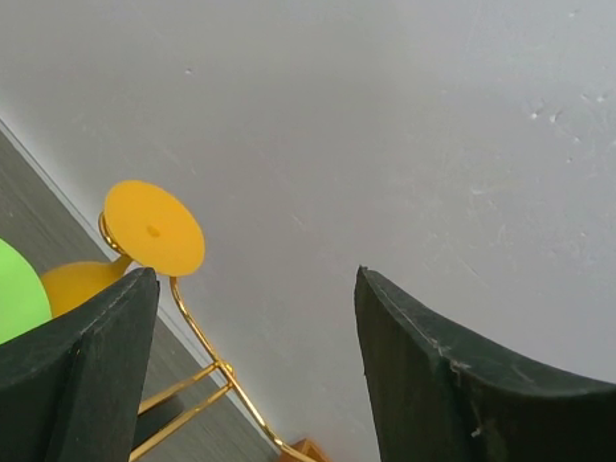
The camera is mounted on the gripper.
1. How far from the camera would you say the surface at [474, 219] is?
506 mm
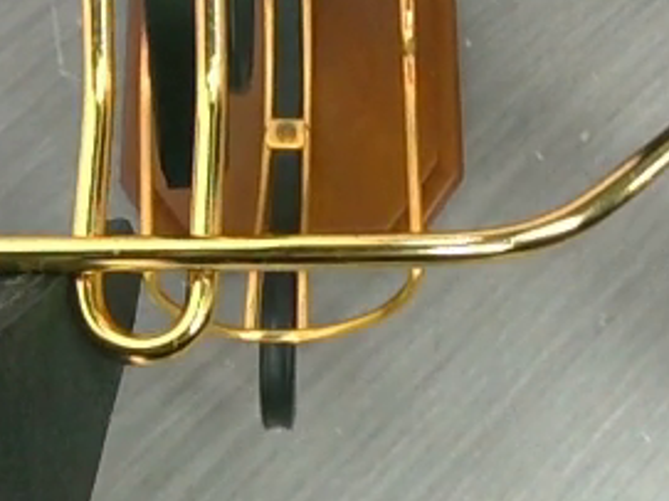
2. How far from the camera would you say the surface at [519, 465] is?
381 mm
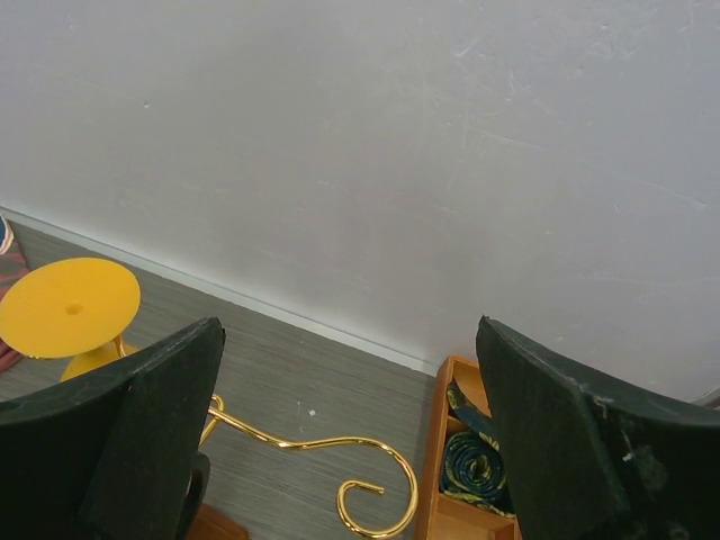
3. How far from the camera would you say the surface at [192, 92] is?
423 mm
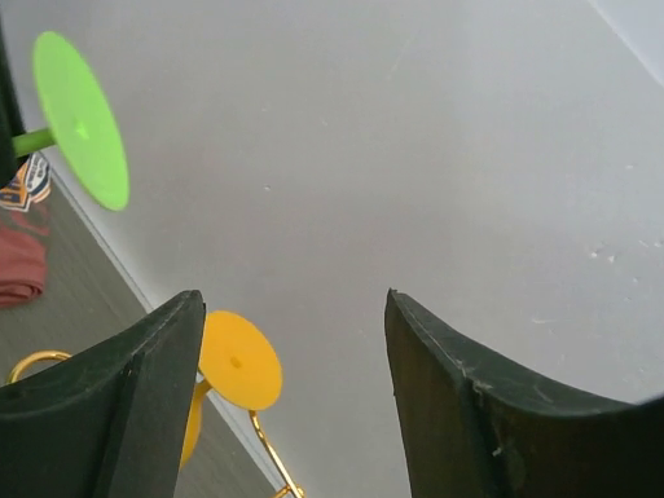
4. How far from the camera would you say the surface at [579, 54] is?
450 mm
